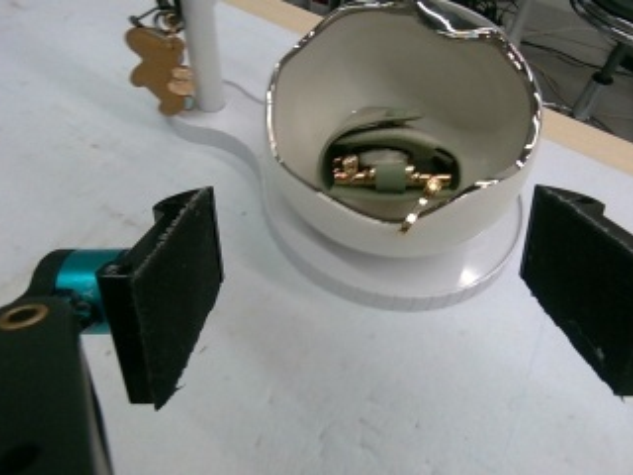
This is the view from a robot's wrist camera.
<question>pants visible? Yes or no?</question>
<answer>No</answer>
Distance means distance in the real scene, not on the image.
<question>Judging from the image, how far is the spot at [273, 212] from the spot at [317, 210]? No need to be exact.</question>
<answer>About 6 cm</answer>
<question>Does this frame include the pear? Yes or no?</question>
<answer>No</answer>
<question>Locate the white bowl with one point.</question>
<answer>[364, 226]</answer>
